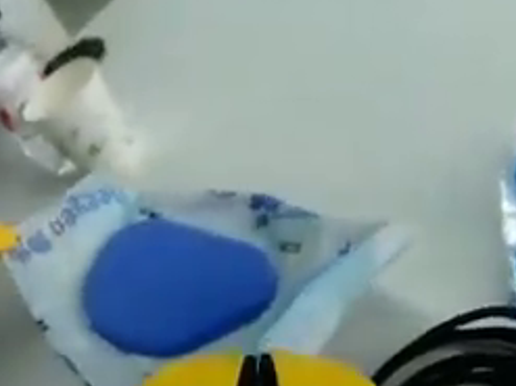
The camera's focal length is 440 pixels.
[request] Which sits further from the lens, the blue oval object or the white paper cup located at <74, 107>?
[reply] Of the white paper cup located at <74, 107> and the blue oval object, the one with the larger depth is the white paper cup.
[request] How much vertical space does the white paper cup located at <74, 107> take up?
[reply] The white paper cup located at <74, 107> stands 0.080 meters high.
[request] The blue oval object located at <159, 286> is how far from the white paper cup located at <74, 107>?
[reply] The actual distance between the white paper cup located at <74, 107> and the blue oval object located at <159, 286> is close to 0.150 meters.
